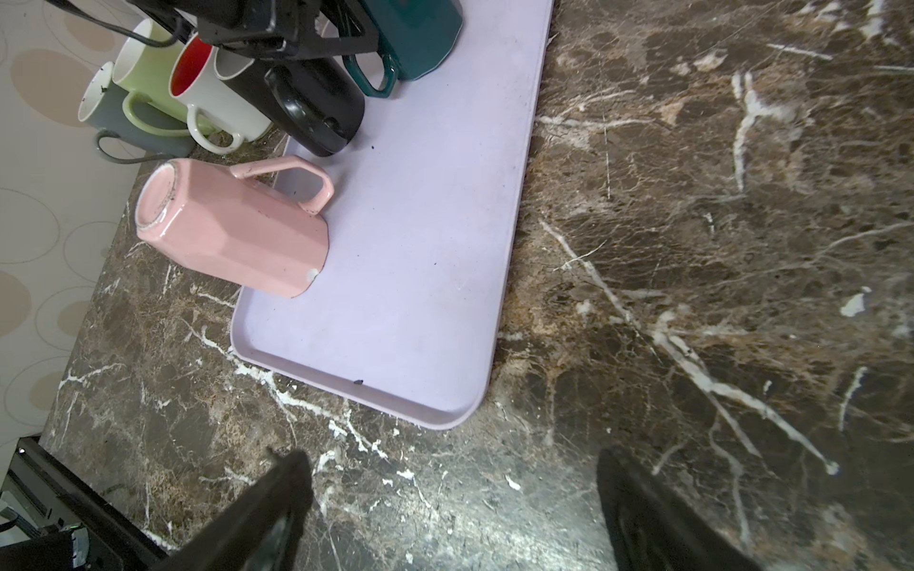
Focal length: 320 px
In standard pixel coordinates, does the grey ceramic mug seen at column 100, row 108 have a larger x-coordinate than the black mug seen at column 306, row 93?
no
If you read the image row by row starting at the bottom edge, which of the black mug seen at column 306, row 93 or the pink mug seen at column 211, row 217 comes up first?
the pink mug
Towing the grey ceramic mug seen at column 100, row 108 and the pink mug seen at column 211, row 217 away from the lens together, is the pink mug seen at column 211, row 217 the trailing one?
yes
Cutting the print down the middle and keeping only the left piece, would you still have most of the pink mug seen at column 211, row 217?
yes
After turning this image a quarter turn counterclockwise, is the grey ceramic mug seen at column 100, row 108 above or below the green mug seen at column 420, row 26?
below
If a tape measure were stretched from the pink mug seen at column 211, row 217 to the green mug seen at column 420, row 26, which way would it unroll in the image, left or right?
right
